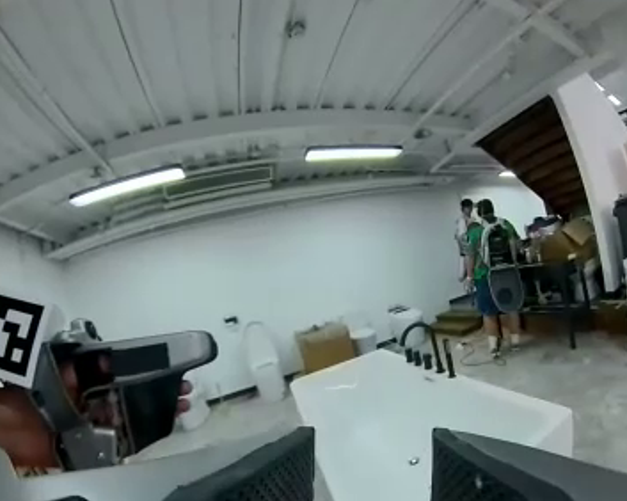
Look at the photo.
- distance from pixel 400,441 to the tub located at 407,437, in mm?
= 49
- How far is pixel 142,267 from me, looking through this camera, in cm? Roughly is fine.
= 366
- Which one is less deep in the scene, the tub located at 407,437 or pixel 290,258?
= tub located at 407,437
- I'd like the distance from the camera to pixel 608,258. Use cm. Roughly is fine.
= 175
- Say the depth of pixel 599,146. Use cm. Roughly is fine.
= 208
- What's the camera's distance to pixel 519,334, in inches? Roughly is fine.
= 92
